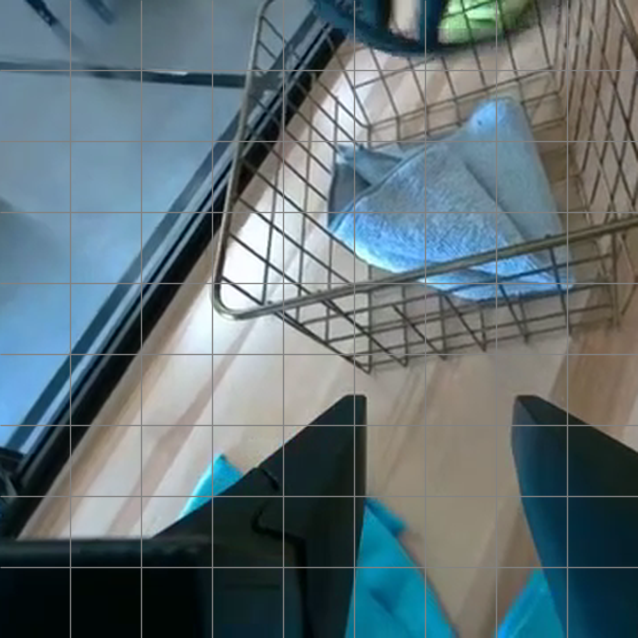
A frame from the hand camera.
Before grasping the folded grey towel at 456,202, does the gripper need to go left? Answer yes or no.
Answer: no
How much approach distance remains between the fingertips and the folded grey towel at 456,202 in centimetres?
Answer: 25.2
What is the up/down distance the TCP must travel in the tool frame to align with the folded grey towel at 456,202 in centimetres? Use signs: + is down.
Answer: -0.6
